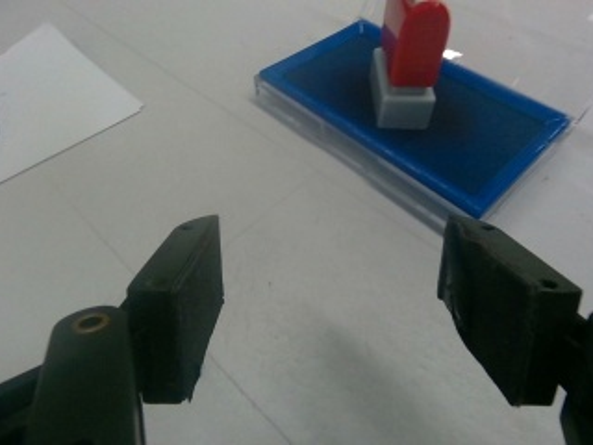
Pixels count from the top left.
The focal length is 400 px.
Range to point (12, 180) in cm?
18.8
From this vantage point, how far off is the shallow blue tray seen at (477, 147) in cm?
18.0
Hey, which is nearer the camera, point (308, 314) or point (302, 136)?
point (308, 314)
